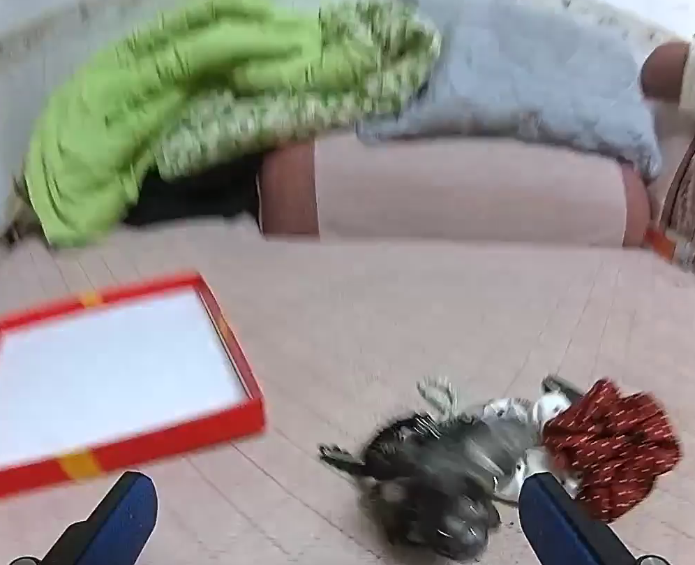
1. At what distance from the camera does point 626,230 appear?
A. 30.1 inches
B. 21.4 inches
A
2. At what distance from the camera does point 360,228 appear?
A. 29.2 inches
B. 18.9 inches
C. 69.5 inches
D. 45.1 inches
A
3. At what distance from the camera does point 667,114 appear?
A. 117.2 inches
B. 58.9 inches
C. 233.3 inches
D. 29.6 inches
D
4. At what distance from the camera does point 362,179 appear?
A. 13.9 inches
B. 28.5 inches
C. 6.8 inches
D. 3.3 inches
B
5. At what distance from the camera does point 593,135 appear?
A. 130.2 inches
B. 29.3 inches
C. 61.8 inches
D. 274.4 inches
B
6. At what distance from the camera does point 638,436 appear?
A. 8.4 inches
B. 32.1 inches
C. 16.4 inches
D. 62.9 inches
A
